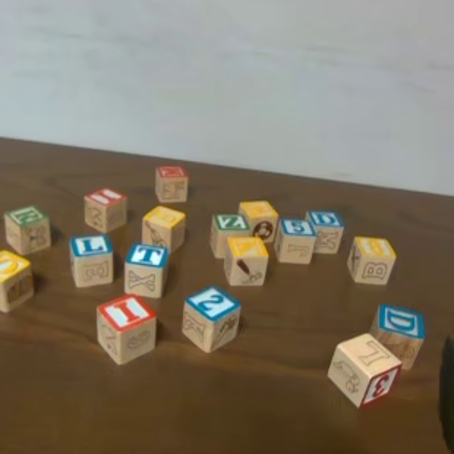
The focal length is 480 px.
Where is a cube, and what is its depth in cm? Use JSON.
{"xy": [366, 365], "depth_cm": 29.7}
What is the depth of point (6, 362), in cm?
31.3
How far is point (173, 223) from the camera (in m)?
0.423
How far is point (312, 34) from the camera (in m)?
0.532
